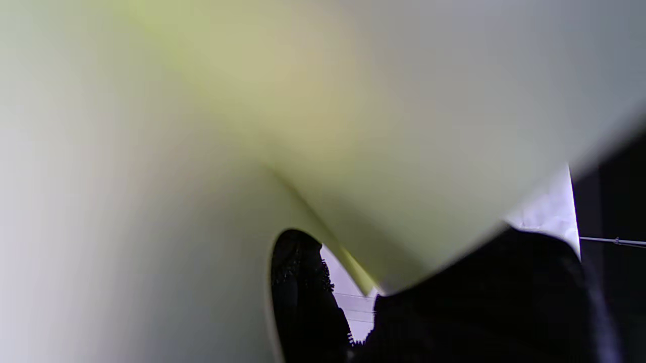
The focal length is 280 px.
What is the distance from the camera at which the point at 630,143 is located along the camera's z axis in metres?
2.060

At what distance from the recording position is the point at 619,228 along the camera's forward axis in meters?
1.910

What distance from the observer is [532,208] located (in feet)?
2.361

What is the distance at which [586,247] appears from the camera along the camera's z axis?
193.5 centimetres

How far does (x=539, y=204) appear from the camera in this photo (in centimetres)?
72.7
